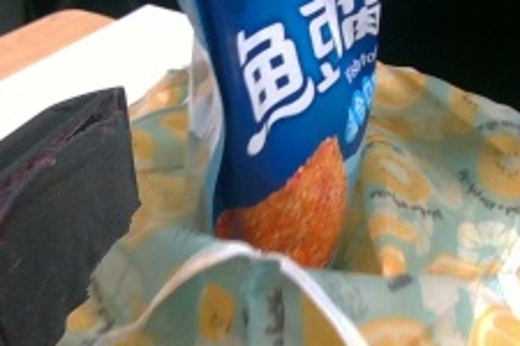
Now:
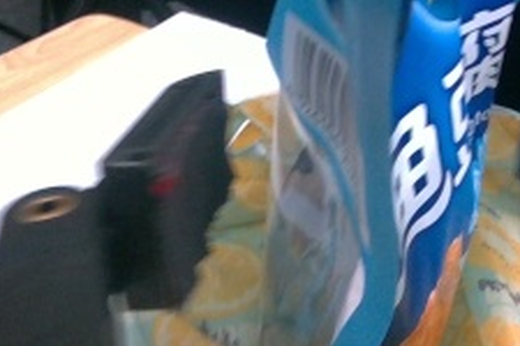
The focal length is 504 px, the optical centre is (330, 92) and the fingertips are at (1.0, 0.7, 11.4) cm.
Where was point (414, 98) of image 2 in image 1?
[271, 17]
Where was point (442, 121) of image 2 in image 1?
[301, 39]
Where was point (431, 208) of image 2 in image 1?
[293, 102]
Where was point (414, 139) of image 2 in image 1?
[274, 47]
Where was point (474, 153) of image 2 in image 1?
[359, 85]
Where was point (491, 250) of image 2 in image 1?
[386, 173]
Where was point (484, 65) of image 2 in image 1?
[361, 15]
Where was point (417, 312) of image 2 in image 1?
[281, 175]
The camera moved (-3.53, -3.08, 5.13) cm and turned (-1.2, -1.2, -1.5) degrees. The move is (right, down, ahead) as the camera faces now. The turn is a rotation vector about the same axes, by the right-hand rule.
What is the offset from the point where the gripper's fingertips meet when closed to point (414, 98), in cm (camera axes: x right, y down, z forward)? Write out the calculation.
Match in image 1: (271, 17)
Lens distortion: small
Without the rotation = (271, 17) rotated by (1.2, 1.2, 1.5) degrees = (284, 5)
Disparity in x = 284 - 414 = -130 px
Pixels from centre = 284 - 330 = -46 px
Depth = (focal length * move right - pixels from centre * move ahead) / disparity = (504 * (-3.53) - (-46) * 5.13) / (-130) = (-1779.12 - (-235.98)) / (-130) = -1543.14 / (-130) = 11.9 cm
Right of the camera = (x - centre x) * depth / focal length = (414 - 330) * 11.9 / 504 = 2.0 cm
Down from the camera = (y - centre y) * depth / focal length = (98 - 92) * 11.9 / 504 = 0.1 cm
From the fingertips = (right, down, depth) - fingertips = (2.0, 0.1, 11.9) - (1.0, 0.7, 11.4) = (1.0, -0.6, 0.5) cm
Between the fingers? maybe
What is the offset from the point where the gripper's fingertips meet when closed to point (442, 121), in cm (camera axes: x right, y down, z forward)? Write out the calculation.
Match in image 1: (301, 39)
Lens distortion: small
Without the rotation = (301, 39) rotated by (1.2, 1.2, 1.5) degrees = (313, 28)
Disparity in x = 313 - 442 = -129 px
Pixels from centre = 313 - 330 = -17 px
Depth = (focal length * move right - pixels from centre * move ahead) / disparity = (504 * (-3.53) - (-17) * 5.13) / (-129) = (-1779.12 - (-87.21)) / (-129) = -1691.91 / (-129) = 13.1 cm
Right of the camera = (x - centre x) * depth / focal length = (442 - 330) * 13.1 / 504 = 2.9 cm
Down from the camera = (y - centre y) * depth / focal length = (121 - 92) * 13.1 / 504 = 0.8 cm
From the fingertips = (right, down, depth) - fingertips = (2.9, 0.8, 13.1) - (1.0, 0.7, 11.4) = (1.9, 0.1, 1.7) cm
Between the fingers? no
